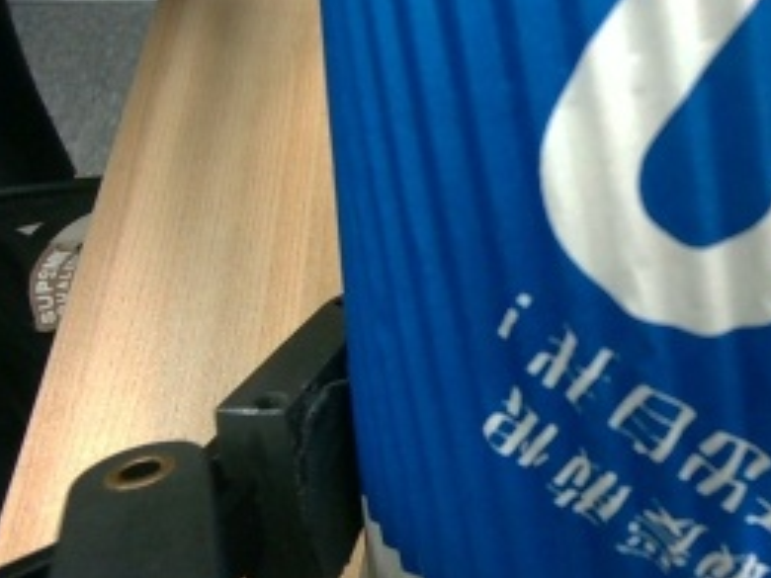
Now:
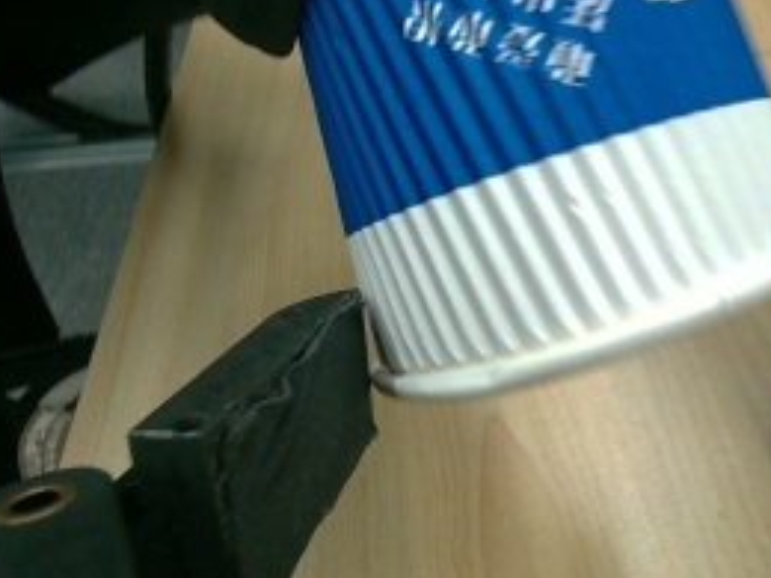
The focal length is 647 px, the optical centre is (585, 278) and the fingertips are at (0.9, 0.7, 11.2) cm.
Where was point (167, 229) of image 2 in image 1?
[170, 84]
